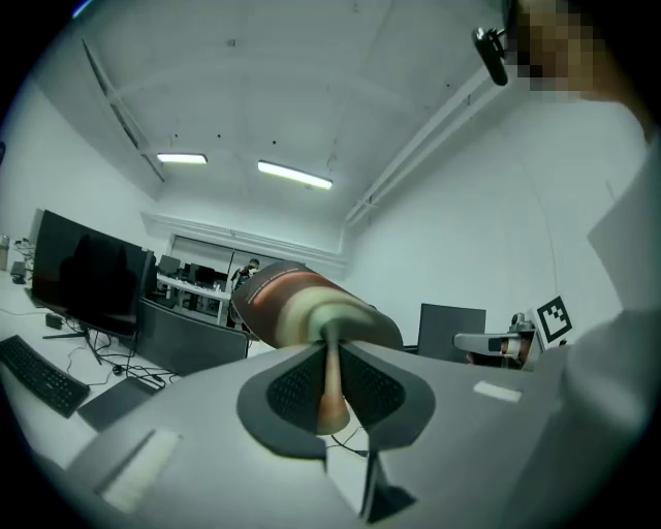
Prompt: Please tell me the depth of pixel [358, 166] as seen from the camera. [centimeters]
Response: It's about 252.5 centimeters away.

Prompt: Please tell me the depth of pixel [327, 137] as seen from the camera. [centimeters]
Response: It's about 206.0 centimeters away.

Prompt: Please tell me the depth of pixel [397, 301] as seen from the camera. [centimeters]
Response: It's about 191.2 centimeters away.

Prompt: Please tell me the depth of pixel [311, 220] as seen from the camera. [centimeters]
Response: It's about 366.7 centimeters away.

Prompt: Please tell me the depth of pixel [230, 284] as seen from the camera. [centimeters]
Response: It's about 328.6 centimeters away.

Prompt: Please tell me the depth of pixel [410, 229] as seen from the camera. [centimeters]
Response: It's about 195.9 centimeters away.

